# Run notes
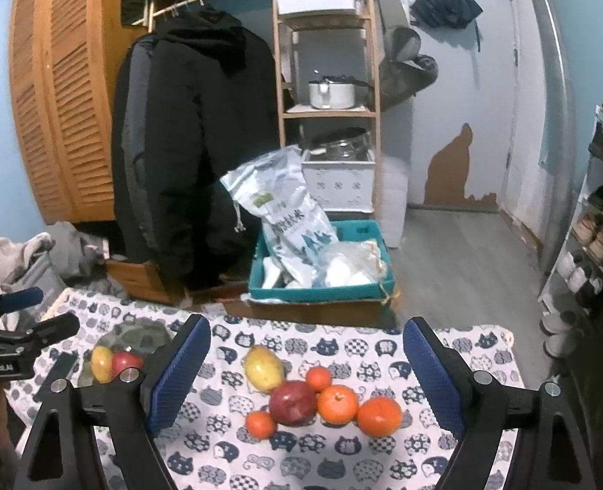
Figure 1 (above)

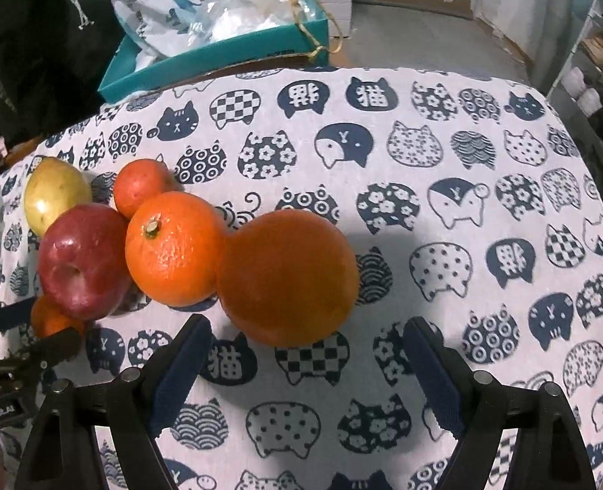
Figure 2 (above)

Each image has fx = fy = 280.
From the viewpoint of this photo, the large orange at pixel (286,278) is eleven centimetres away.
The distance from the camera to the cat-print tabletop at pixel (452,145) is seventeen centimetres.
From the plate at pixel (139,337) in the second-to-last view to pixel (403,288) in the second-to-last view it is ninety-nine centimetres.
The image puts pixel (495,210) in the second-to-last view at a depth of one hundred fifty-six centimetres.
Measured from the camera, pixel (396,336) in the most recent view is fourteen centimetres away.
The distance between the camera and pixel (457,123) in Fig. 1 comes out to one hundred thirty-three centimetres.
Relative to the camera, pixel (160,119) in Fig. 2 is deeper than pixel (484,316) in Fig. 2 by six centimetres.
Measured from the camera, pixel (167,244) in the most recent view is twelve centimetres away.
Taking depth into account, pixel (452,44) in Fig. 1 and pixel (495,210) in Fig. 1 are one hundred twelve centimetres apart.
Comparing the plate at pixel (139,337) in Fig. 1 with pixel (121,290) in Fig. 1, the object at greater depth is pixel (121,290) in Fig. 1.
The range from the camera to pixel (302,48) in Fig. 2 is thirty-one centimetres.
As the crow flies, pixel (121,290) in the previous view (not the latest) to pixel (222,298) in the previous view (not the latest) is fifty-one centimetres.
